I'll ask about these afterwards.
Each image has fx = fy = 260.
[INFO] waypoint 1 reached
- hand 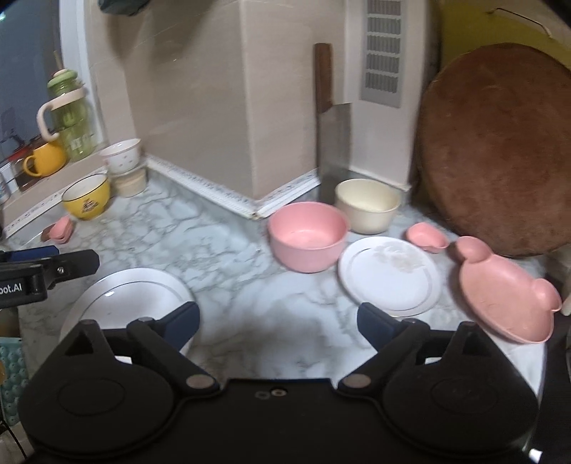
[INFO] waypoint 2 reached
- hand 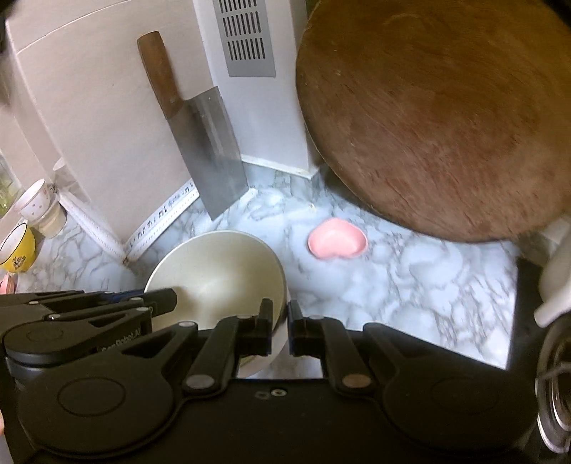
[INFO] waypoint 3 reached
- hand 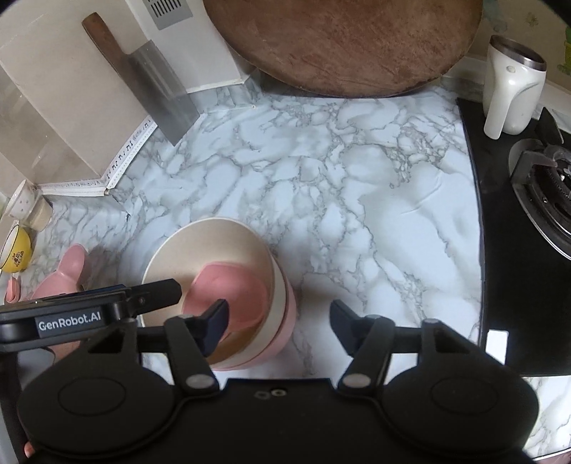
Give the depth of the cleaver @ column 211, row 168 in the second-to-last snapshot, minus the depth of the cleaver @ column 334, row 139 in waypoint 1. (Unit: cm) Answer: -5.7 centimeters.
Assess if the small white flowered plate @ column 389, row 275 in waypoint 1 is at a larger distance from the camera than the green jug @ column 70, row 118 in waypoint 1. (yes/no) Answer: No.
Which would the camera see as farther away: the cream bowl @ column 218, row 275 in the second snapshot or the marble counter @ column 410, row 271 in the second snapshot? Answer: The marble counter.
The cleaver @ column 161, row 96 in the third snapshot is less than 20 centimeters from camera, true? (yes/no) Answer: No.
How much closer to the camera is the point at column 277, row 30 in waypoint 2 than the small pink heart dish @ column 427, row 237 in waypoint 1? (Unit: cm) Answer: 17.2 centimeters.
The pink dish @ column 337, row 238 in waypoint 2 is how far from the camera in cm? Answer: 35.2 centimeters.
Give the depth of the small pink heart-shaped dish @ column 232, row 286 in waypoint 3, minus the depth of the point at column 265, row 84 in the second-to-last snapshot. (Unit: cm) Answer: -11.9 centimeters.
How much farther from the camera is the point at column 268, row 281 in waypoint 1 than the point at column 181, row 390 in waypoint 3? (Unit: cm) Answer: 31.3 centimeters.
